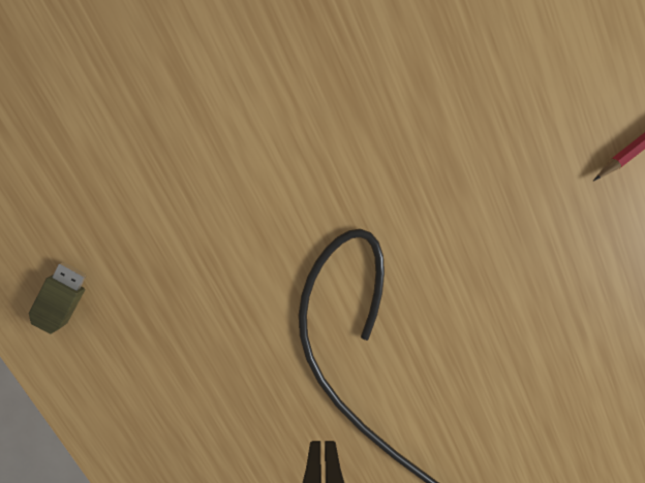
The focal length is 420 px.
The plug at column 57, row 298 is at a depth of 221 mm.
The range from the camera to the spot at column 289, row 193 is 219 mm.
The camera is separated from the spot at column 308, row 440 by 253 mm.
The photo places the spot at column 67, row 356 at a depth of 239 mm.
